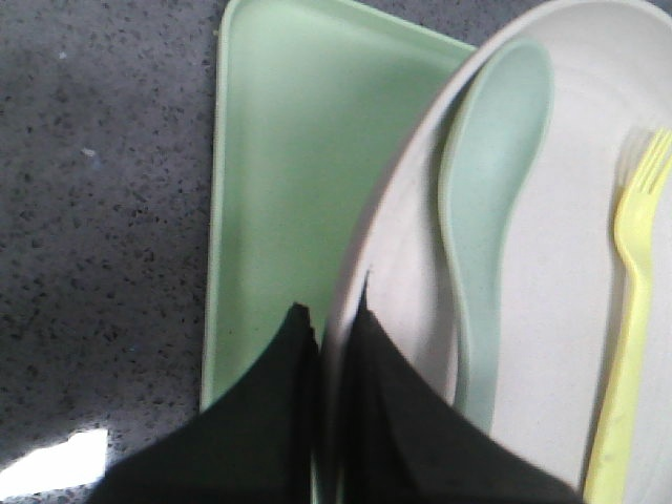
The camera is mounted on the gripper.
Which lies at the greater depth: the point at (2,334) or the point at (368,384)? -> the point at (2,334)
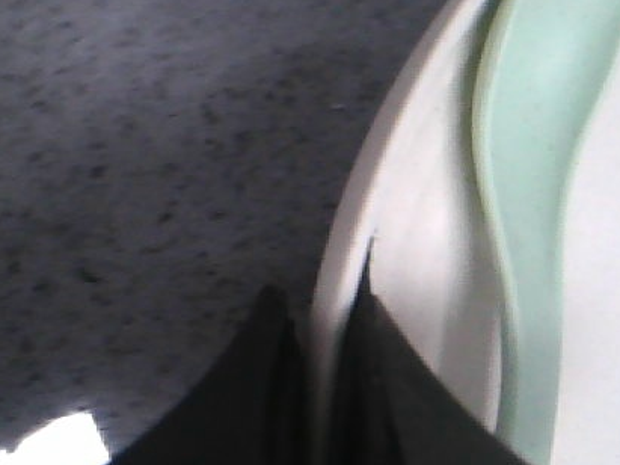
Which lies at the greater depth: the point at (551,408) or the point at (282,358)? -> the point at (551,408)
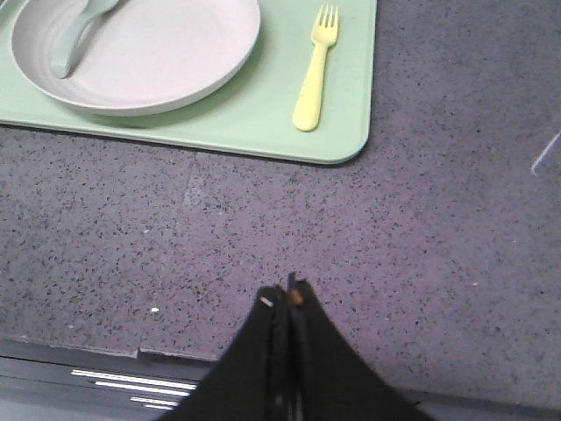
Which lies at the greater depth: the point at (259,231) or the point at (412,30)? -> the point at (412,30)
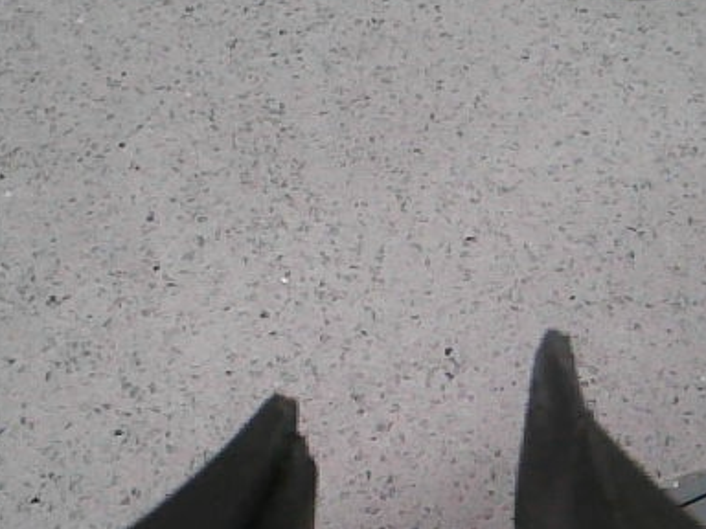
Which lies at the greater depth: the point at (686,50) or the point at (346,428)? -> the point at (686,50)
